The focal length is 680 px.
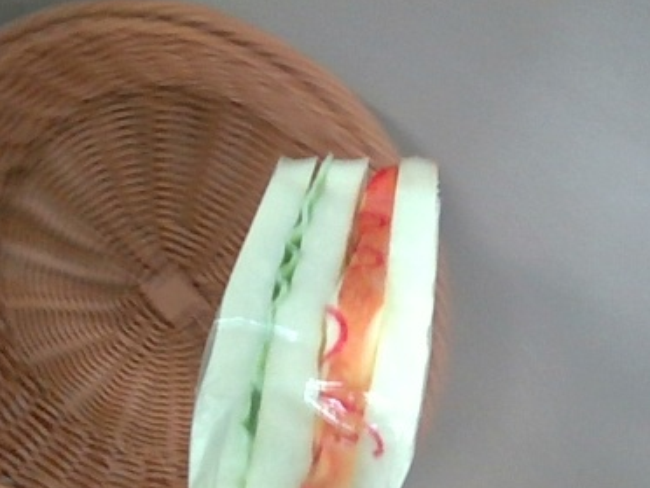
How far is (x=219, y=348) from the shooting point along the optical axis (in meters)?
0.141

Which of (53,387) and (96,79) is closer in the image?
(96,79)

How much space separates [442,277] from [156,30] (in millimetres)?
187

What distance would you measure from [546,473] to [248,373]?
300 millimetres

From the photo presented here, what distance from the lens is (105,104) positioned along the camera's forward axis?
1.164ft

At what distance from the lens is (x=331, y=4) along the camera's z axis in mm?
357

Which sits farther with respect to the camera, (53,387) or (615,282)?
(53,387)

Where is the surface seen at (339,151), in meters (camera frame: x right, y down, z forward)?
(0.008, -0.043, 0.329)

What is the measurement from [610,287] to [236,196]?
207 millimetres

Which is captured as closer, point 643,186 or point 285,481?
point 285,481

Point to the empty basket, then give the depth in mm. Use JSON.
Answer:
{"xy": [44, 278], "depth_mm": 378}

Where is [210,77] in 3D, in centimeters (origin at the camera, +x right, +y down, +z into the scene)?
(-5.4, -7.8, 33.8)

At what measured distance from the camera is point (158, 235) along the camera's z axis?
0.377 meters

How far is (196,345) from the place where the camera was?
386 millimetres

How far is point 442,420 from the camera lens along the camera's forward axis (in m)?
0.382

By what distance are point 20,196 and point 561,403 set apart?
314 mm

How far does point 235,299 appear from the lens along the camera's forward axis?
146 mm

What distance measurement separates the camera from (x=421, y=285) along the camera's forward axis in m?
0.143
